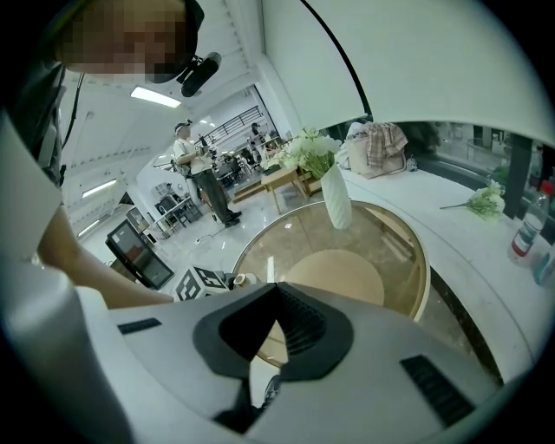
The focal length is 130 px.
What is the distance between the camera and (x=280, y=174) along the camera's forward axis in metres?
1.576

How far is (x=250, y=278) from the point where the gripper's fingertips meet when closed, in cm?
21.1

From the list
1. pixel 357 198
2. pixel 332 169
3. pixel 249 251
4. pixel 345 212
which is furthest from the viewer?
pixel 357 198

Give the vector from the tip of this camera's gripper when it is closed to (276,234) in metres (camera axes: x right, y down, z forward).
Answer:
(0.012, 0.019, 0.503)

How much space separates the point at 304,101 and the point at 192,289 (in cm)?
217.8

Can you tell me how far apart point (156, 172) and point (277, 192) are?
4714mm

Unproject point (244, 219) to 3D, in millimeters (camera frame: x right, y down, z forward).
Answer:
(-530, 10, 2195)

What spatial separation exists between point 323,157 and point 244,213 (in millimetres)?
2267

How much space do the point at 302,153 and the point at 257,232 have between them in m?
1.448

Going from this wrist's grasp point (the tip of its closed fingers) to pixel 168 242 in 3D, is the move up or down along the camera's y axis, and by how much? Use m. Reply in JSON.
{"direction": "down", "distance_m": 0.711}

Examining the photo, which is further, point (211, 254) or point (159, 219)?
point (159, 219)

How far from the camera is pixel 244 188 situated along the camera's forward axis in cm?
350.8

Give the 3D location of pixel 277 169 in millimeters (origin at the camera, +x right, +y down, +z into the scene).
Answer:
(43, -764, 1933)

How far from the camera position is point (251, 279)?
0.288 metres

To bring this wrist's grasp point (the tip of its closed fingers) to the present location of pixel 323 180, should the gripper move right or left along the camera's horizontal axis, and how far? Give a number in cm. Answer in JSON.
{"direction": "right", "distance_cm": 13.8}

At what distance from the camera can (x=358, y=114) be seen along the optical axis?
2.302 feet

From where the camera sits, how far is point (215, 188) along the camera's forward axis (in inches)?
76.96

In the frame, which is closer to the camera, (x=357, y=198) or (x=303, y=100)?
(x=357, y=198)

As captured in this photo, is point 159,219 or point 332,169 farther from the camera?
point 159,219

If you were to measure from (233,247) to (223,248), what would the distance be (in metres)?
0.217

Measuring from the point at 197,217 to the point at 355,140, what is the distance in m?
4.736

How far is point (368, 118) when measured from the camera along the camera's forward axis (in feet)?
2.107

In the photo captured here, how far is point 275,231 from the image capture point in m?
0.617

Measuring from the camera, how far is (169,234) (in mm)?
4225

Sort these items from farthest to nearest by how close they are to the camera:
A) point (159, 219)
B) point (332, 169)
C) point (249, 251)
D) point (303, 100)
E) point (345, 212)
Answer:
point (159, 219)
point (303, 100)
point (249, 251)
point (345, 212)
point (332, 169)

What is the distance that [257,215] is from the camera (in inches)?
81.98

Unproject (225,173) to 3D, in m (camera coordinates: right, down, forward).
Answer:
(-1.711, -1.551, 4.179)
